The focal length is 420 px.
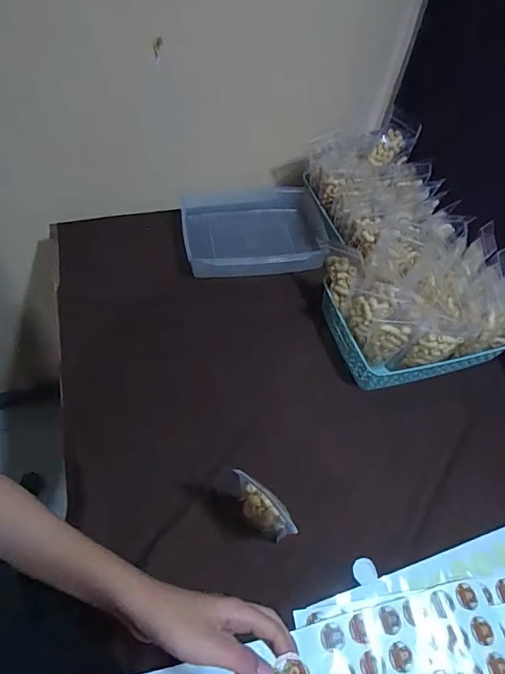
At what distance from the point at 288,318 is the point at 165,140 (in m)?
0.379

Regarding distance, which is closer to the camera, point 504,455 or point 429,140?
point 504,455

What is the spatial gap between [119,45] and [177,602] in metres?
0.525

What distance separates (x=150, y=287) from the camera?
2.777 feet

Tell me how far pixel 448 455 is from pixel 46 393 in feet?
3.893

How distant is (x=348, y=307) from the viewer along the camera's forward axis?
74.7cm

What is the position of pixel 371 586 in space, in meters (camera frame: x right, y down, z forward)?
(0.159, 0.335, 0.559)

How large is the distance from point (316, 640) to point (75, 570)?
1.132 feet

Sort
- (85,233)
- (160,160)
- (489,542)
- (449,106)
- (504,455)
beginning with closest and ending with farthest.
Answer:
(489,542)
(504,455)
(160,160)
(449,106)
(85,233)

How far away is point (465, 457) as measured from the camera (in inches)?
26.52

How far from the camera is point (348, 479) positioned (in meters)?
0.624

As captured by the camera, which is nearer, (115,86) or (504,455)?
(115,86)

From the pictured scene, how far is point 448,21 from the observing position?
75.3 cm

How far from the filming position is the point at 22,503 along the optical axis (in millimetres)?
369

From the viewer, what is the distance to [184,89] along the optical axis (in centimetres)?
53.3

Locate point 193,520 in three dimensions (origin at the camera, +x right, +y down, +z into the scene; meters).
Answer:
(-0.081, 0.254, 0.575)

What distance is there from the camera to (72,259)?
38.90 inches

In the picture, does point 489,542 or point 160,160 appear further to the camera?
point 160,160

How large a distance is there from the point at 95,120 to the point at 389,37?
0.742 m

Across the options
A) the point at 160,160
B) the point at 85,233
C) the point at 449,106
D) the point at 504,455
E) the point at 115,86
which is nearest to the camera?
the point at 115,86

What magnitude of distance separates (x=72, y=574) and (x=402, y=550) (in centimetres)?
44.6

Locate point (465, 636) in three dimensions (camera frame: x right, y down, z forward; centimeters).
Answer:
(27.2, 38.3, 53.2)

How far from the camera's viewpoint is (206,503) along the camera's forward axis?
23.36 inches
